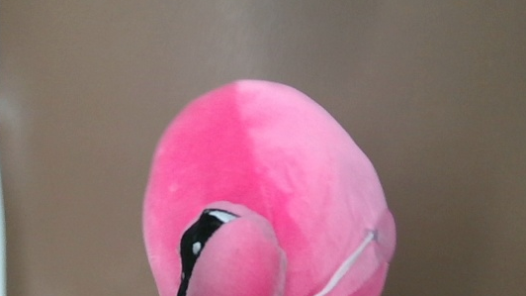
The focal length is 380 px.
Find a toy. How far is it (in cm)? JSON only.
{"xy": [270, 226], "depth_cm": 18.9}
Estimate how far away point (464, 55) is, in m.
0.502
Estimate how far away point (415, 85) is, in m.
0.514
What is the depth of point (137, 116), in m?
0.548
